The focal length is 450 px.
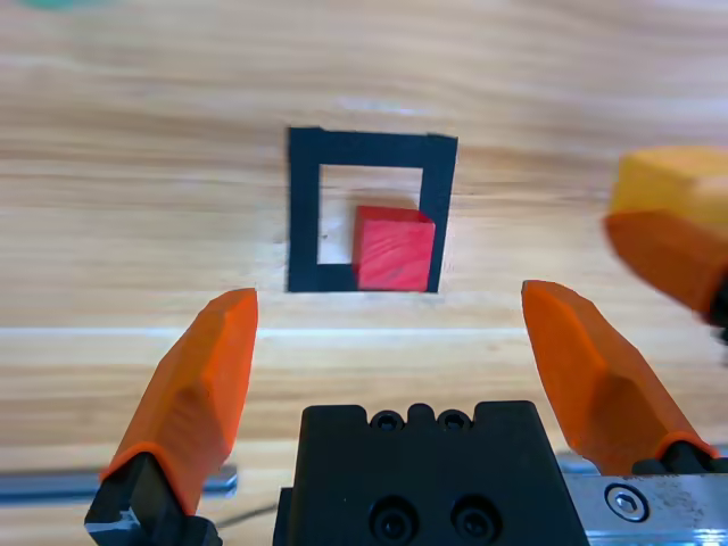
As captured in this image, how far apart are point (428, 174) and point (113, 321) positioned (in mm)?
221

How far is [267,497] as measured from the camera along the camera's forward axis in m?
0.35

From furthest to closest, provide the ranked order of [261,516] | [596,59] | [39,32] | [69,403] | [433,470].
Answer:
[261,516] > [69,403] > [596,59] > [39,32] > [433,470]

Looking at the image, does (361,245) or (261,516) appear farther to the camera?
(261,516)

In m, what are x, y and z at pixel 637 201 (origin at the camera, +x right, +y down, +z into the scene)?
(0.121, -0.033, 0.196)

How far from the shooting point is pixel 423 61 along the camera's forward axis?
25.4cm

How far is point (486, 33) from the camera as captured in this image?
9.91 inches

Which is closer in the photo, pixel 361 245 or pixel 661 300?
pixel 361 245

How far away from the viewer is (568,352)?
111 mm

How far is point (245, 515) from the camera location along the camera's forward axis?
0.35m

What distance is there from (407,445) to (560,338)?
6.2 centimetres

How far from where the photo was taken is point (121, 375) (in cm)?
29.9

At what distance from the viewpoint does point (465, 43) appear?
25.2 centimetres

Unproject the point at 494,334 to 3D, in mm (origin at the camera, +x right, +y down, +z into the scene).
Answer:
(94, 42, 322)

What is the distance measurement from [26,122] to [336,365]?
23.2cm

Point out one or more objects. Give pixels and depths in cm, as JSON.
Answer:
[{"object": "red cube", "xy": [393, 247], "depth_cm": 24.7}, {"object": "yellow cube", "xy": [672, 193], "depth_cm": 17.9}]

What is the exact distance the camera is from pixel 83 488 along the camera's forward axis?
0.31 metres

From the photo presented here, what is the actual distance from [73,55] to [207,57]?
0.225ft
